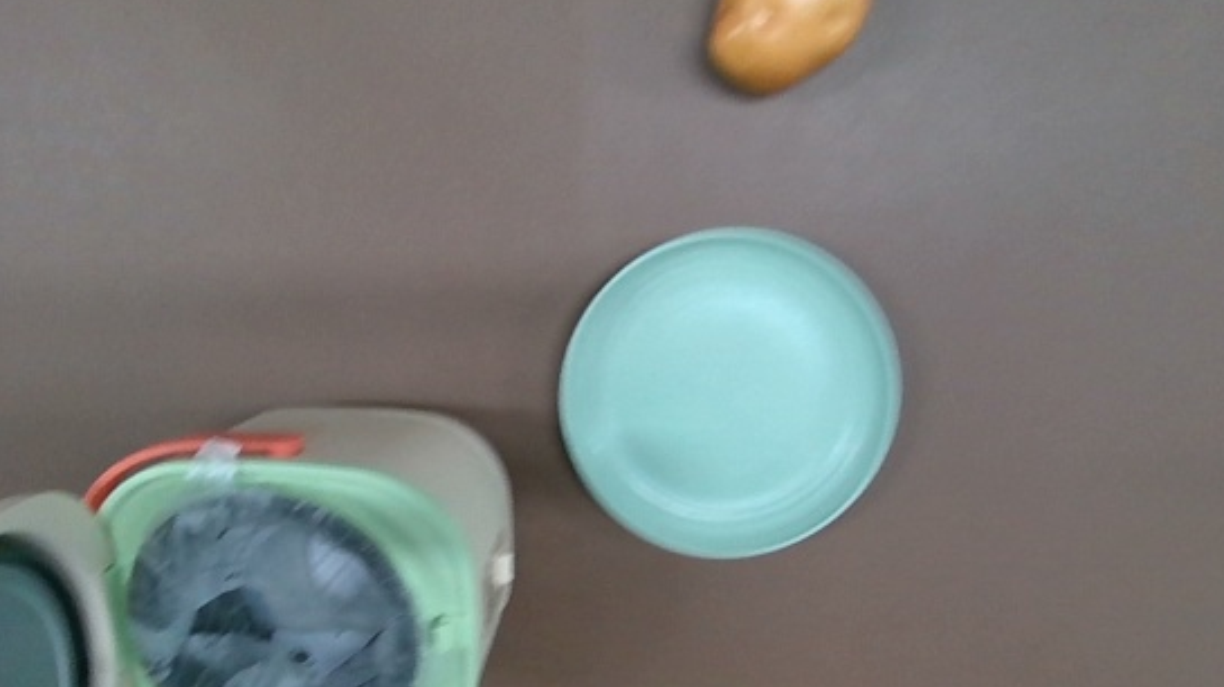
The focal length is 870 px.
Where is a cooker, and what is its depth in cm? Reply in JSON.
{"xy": [394, 474], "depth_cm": 40.7}
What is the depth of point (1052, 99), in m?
0.479
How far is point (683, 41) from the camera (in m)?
0.478
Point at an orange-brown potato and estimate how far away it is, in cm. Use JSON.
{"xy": [796, 7], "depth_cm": 42.9}
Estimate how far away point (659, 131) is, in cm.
49.3
